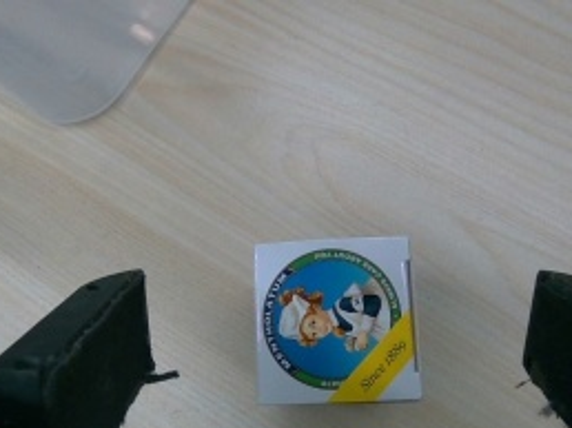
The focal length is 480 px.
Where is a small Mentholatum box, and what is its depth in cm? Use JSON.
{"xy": [333, 318], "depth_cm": 13.0}
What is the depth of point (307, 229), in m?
0.204
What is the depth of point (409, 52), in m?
0.218
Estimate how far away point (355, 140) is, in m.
0.211
